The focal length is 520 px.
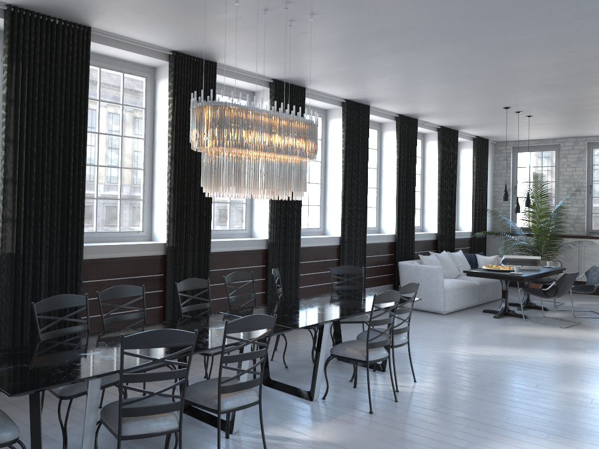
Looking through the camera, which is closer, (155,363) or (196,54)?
(155,363)

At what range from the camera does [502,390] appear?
4686 mm

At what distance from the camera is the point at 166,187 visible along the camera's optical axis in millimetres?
5737

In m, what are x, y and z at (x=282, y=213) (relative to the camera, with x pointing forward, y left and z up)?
(6.93, 0.22, -0.13)

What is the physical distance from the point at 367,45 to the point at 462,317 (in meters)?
4.63

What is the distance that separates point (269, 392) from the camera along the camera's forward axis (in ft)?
14.8

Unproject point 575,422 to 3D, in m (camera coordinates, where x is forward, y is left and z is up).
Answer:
(4.00, -2.13, -1.69)

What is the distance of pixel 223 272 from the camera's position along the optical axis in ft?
20.6

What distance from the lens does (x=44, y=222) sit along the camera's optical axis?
15.3 ft

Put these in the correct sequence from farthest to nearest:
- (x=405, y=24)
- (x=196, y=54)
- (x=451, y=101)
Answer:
(x=451, y=101)
(x=196, y=54)
(x=405, y=24)

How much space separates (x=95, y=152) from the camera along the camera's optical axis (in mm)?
5455

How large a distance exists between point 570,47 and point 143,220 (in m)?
4.88

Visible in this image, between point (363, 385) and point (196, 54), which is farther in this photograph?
point (196, 54)

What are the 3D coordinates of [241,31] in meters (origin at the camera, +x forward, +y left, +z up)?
(5.00, 0.56, 1.66)

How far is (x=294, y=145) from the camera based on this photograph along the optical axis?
172 inches

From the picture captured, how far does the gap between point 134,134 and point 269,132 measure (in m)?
2.38

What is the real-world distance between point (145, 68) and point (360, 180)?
3778mm

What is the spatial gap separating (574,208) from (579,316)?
3740 mm

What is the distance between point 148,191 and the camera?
5894mm

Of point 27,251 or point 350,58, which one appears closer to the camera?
point 27,251

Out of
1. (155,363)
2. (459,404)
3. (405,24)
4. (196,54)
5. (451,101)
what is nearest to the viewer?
(155,363)

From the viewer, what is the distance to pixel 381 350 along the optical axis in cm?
432

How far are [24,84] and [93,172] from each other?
1.19m
